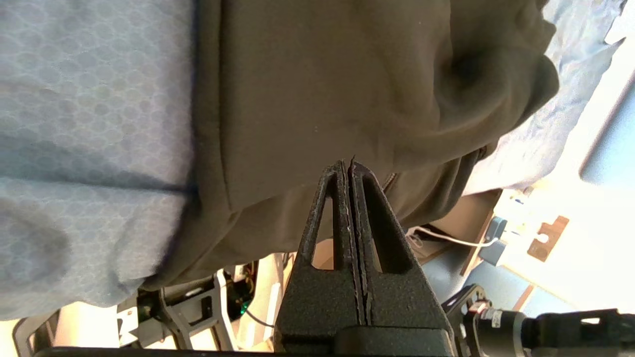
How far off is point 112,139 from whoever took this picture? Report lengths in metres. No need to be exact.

0.16 metres

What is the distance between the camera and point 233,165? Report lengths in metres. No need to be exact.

0.19 metres

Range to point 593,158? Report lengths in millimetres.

1383 millimetres

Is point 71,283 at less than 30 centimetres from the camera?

Yes

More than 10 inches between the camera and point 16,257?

No

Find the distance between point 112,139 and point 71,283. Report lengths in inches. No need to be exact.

3 inches

